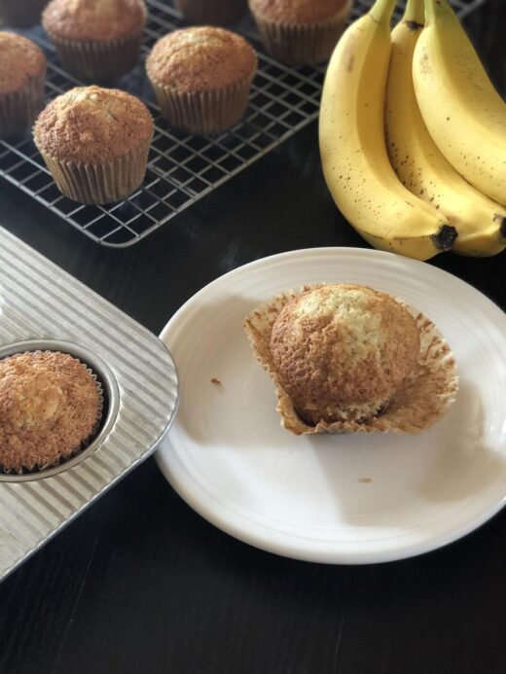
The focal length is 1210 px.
[request] I want to know how far the paper muffin liner at (408,398) is from the camera.
[A] 23.1 inches
[B] 11.5 inches
[reply] [A]
[request] Quick question, how long is the muffin on white plate at (351,360)?
[A] 2.4 inches
[B] 12.0 inches
[C] 4.1 inches
[D] 7.0 inches
[reply] [C]
[request] How long is the paper muffin liner at (408,398) at its longest point?
[A] 6.9 inches
[B] 3.9 inches
[reply] [B]
[request] What gripper opening do I need for the muffin on white plate at (351,360)?
[A] 2.8 inches
[B] 5.8 inches
[reply] [A]
